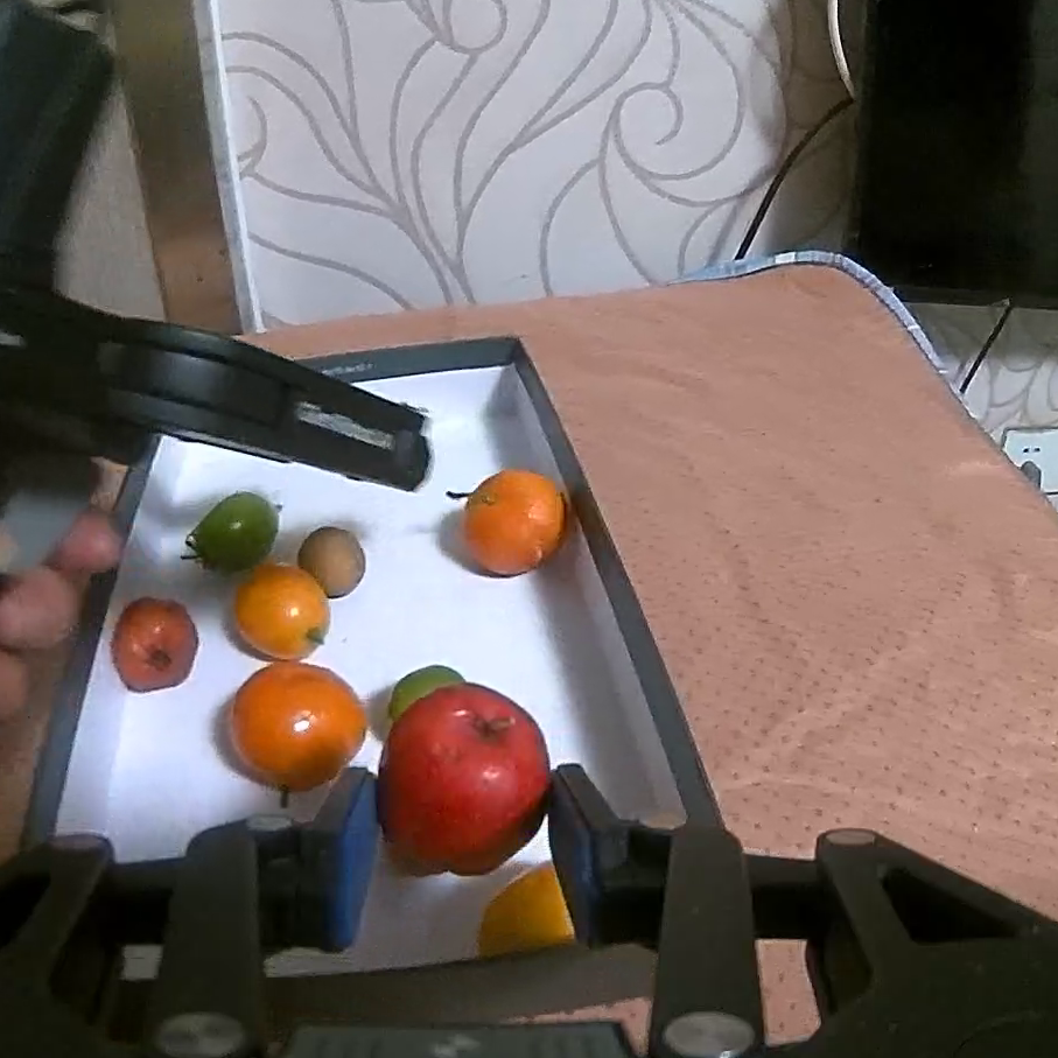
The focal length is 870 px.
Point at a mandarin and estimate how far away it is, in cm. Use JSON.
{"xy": [511, 520], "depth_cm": 31.2}
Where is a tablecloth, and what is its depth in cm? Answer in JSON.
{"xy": [852, 582], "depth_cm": 31.8}
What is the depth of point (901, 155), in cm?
51.2
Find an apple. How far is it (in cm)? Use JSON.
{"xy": [464, 775], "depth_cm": 13.3}
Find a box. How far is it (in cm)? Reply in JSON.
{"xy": [625, 610], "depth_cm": 26.2}
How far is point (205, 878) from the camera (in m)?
0.083
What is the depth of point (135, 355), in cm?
15.5
